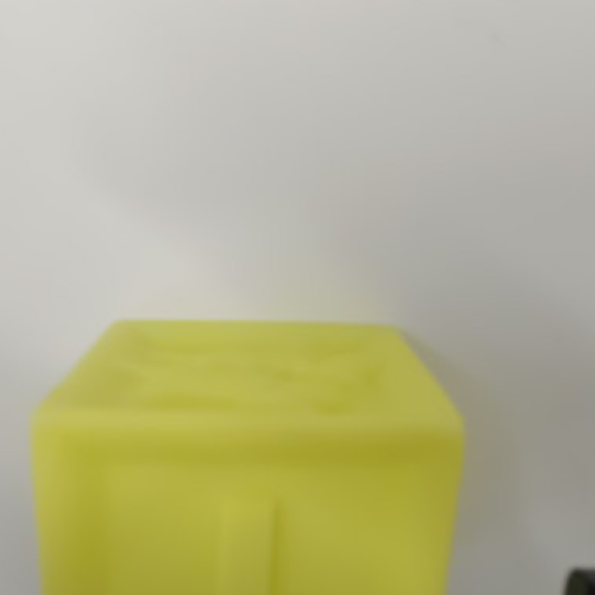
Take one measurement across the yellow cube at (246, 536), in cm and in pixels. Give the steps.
Actual span ≈ 5.2 cm
Opposite edges: (40, 536), (451, 536)
Apparent span = 451 - 40 = 411 px
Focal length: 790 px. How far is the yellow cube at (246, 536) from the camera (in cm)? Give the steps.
Depth = focal length * actual span / apparent span = 790 * 5.2 / 411 = 10.0 cm
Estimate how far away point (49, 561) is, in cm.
10.2
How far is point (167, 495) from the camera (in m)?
0.100
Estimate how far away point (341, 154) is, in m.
0.138
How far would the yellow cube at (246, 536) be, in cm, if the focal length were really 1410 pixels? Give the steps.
Depth = focal length * actual span / apparent span = 1410 * 5.2 / 411 = 17.8 cm
